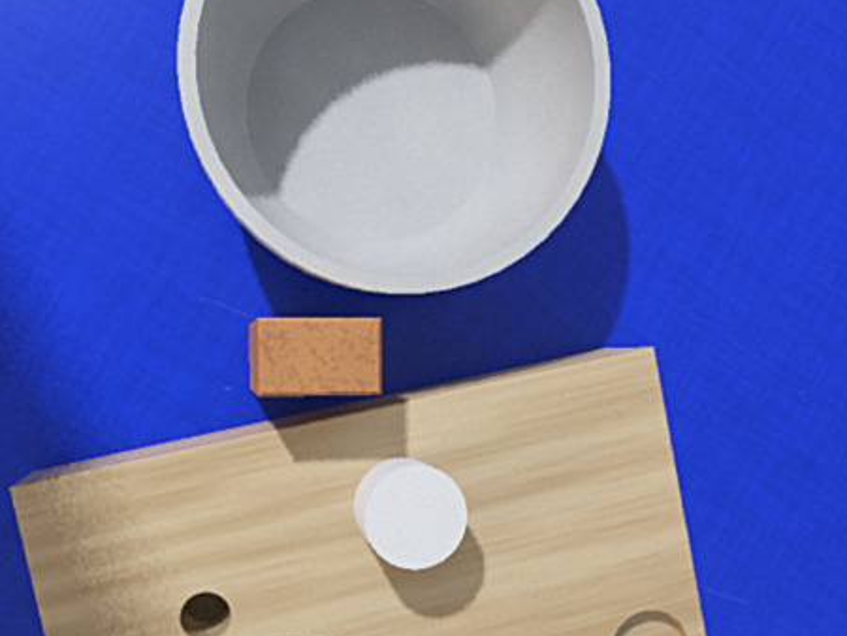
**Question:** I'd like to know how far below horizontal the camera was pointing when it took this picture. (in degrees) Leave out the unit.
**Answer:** 78

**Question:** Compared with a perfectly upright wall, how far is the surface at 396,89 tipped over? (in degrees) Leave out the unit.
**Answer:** 90

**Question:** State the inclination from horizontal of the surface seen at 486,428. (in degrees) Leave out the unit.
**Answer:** 0

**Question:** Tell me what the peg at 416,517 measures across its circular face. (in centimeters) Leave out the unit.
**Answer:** 2.4

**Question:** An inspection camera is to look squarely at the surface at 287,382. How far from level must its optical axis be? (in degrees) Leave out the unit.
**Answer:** 88

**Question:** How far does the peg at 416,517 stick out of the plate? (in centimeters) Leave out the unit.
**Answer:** 1.9

